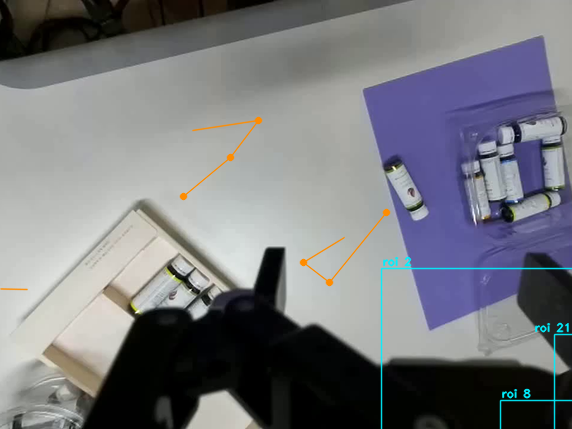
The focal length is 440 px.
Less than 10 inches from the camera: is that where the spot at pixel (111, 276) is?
no
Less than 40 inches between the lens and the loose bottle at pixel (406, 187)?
yes
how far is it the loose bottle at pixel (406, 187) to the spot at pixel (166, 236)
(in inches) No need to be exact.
11 inches
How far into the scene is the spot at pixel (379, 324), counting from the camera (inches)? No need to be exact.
22 inches
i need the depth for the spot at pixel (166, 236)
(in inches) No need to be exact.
19 inches
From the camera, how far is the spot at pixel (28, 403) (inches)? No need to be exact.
19 inches
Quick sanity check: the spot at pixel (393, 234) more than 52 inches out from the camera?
no
